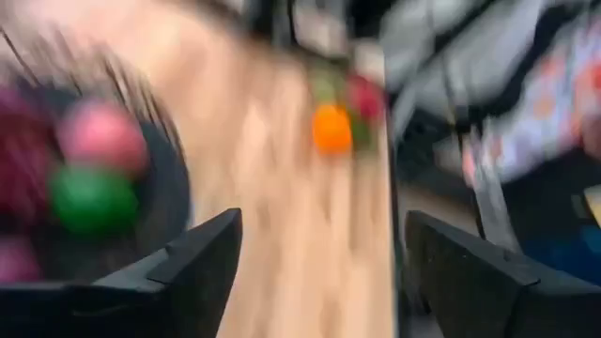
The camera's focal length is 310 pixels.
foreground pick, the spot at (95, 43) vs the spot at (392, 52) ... spot at (95, 43)
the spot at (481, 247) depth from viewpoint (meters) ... 0.075
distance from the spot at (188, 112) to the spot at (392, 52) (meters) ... 0.470
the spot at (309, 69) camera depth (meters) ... 0.709
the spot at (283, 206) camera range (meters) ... 0.500
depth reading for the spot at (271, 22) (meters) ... 0.646
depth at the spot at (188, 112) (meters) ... 0.502
